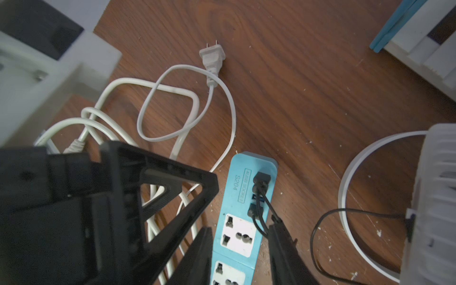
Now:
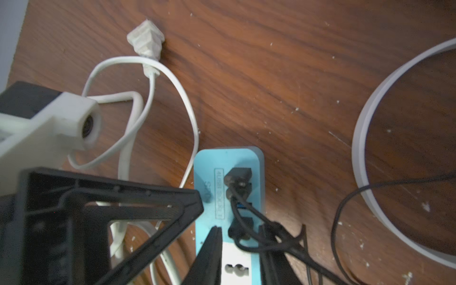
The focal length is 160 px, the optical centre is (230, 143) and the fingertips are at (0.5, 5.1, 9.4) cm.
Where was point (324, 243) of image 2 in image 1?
[305, 238]
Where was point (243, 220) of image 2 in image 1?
[260, 208]
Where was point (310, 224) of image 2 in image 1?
[298, 223]
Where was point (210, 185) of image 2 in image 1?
[239, 178]
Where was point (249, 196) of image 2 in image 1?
[266, 193]
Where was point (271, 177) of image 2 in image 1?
[279, 183]
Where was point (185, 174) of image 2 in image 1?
[216, 163]
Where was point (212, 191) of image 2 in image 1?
[240, 182]
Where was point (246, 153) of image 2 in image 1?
[269, 164]
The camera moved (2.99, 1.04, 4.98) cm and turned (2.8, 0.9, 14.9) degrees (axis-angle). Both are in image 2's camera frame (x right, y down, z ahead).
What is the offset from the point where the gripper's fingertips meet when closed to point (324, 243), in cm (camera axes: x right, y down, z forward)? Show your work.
Match in image 1: (305, 238)
Lens distortion: small, but non-square pixels can throw off triangulation
Depth by eye ≈ 12.3 cm
Right of the camera ≈ 7.2 cm
Down from the camera ≈ 7.2 cm
Offset = (right, down, depth) − fingertips = (7.2, 7.2, 12.3) − (0.5, 5.1, 9.4) = (6.7, 2.1, 2.9) cm
Between the fingers? no
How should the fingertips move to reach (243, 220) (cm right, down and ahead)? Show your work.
Match in image 1: (260, 208)
Lens distortion: small
Without the rotation = (260, 208) rotated by (-2.8, -0.9, -14.9) degrees = (275, 207)
Disparity in x = 275 − 243 = 32 px
Pixels from centre = 275 − 230 = 45 px
Depth = (focal length × move right − pixels from centre × move ahead) / disparity = (160 × 2.99 − 45 × 4.98) / 32 = (478.4 − 224.1) / 32 = 254.3 / 32 = 7.9 cm
Right of the camera ≈ 0.6 cm
Down from the camera ≈ 3.6 cm
Offset = (right, down, depth) − fingertips = (0.6, 3.6, 7.9) − (0.5, 5.1, 9.4) = (0.1, -1.5, -1.5) cm
Between the fingers? no
